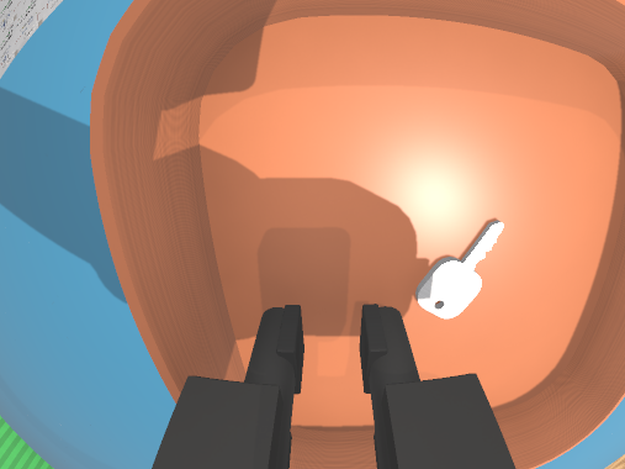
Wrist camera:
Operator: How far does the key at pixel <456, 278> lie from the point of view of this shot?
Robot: It's about 9.9 centimeters away.
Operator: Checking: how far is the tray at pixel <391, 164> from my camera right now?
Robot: The tray at pixel <391, 164> sits about 9.0 centimeters away.
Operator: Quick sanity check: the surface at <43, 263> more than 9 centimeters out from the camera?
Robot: Yes
